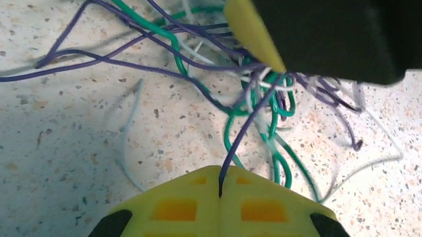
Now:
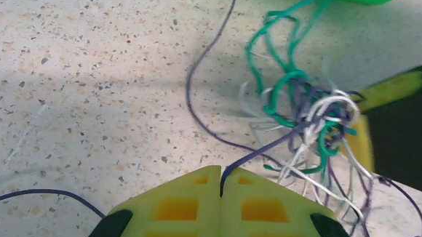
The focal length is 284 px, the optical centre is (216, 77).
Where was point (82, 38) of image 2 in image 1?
out of view
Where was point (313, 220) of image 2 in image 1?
on the gripper
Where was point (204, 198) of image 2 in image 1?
on the gripper
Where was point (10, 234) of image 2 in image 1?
out of view
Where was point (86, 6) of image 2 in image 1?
out of view
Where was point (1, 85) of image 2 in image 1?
out of view
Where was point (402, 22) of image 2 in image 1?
out of view
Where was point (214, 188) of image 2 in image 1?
on the gripper
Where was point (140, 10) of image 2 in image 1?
out of view
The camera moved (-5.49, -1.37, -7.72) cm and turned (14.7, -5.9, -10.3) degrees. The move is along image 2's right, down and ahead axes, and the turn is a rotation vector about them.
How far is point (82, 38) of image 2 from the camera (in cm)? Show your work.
In image 1: out of view, so can't triangulate
Depth by eye ≈ 18.9 cm
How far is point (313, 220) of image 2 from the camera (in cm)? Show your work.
In image 1: it moves with the camera, so can't triangulate
Depth by eye ≈ 6.0 cm
